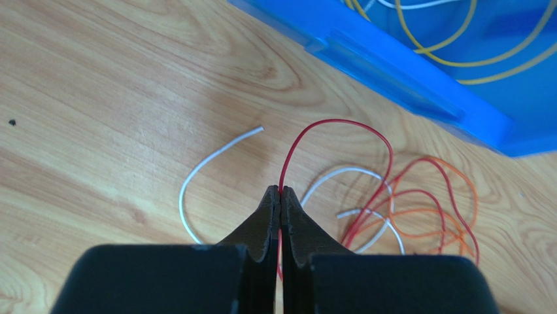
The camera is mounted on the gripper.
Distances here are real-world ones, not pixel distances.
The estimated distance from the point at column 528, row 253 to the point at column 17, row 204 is 380 mm.
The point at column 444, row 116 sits 132 mm from the camera.
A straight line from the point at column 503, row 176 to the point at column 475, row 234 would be 51 mm long.
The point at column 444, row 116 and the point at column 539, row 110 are 38 mm apart.
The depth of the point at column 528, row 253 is 248 mm.
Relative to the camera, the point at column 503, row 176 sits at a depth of 215 mm.
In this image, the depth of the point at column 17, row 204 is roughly 154 mm.
